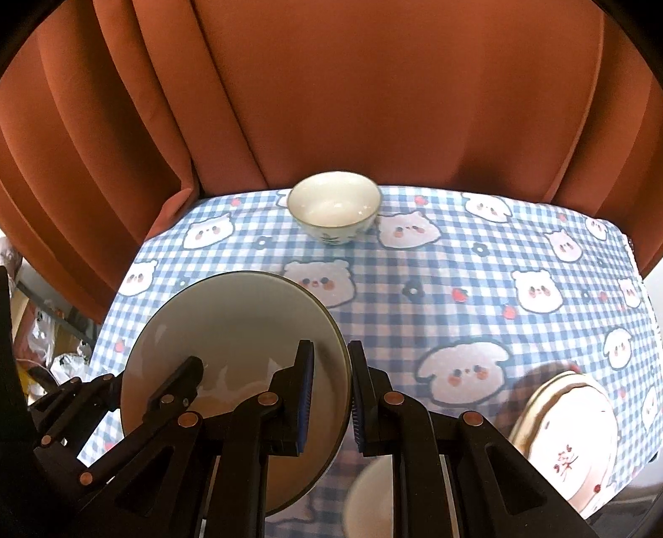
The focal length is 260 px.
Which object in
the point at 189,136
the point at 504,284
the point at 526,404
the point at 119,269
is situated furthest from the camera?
the point at 119,269

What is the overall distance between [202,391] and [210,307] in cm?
5.9

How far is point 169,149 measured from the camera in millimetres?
336

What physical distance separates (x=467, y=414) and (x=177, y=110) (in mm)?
468

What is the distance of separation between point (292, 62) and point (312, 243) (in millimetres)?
274

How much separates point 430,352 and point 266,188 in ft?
1.326

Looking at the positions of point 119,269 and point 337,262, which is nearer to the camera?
point 337,262

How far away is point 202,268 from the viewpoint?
371 mm

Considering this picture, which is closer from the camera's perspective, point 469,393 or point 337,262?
point 469,393

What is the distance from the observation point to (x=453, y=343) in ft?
0.890

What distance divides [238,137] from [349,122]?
180 millimetres

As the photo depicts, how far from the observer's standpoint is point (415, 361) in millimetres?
264

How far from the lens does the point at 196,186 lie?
0.445 m

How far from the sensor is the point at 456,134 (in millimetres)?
345

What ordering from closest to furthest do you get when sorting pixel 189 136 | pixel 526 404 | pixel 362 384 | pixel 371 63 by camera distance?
pixel 362 384 < pixel 526 404 < pixel 371 63 < pixel 189 136

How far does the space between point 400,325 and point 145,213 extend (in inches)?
22.41

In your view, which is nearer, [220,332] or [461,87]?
[220,332]

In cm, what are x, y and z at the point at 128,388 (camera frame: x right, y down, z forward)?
(-11.2, 6.4, 9.7)

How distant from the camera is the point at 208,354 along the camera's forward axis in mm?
137

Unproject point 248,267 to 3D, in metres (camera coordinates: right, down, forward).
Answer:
(-0.120, -0.003, 0.363)

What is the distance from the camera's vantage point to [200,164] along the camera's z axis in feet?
1.298

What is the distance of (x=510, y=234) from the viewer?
1.217 ft

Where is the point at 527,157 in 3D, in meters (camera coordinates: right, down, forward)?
(0.354, -0.209, 0.337)
